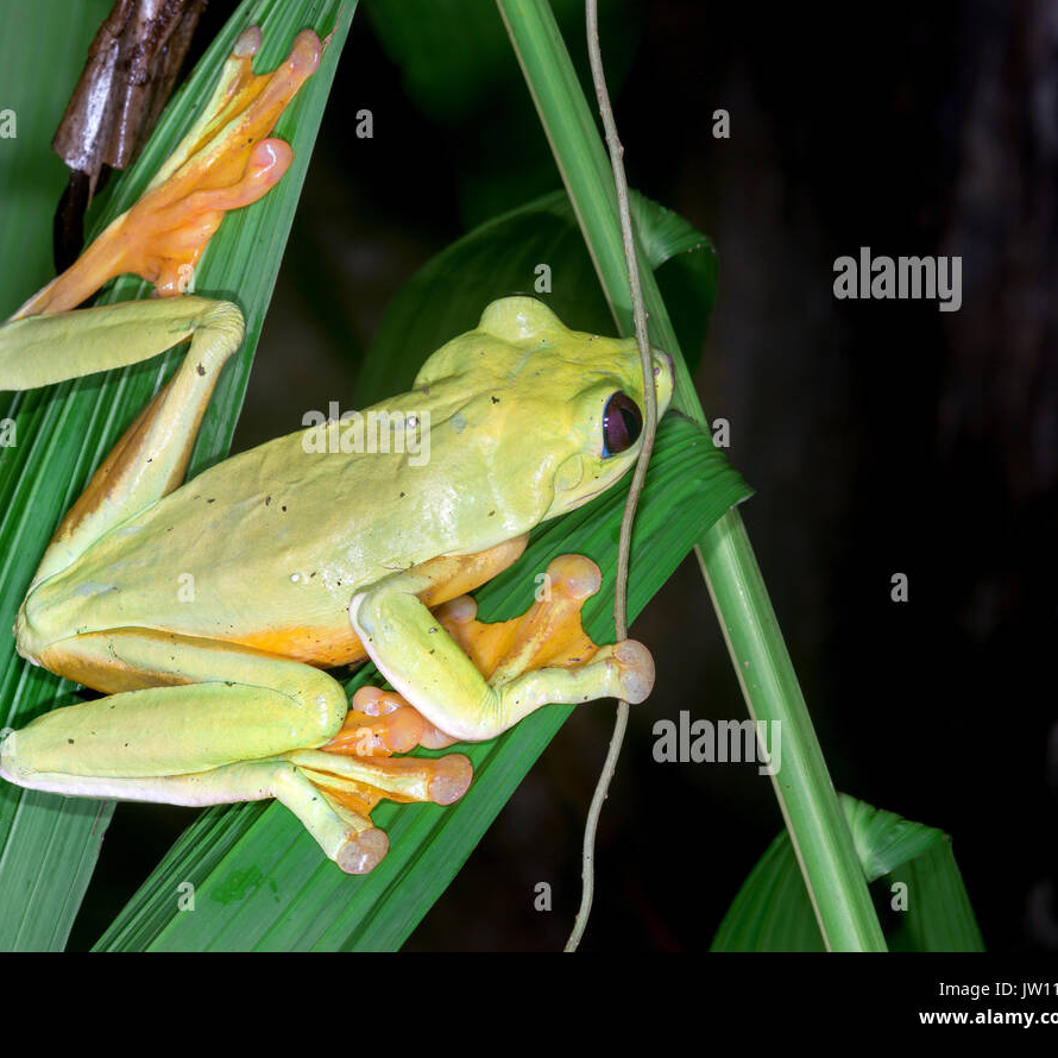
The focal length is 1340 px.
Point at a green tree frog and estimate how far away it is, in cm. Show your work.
Position in the image: (303, 529)
Endpoints: (235, 48), (377, 863)
Size in pixels = sqrt((377 - 235)^2 + (863 - 48)^2) = 827 px
Physical size: about 7.7 cm
Distance from the camera = focal length * physical size / size in pixels = 1340 * 7.7 / 827 = 12.5 cm
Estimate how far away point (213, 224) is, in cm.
13.2
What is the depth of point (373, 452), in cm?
12.7
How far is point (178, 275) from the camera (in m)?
0.13
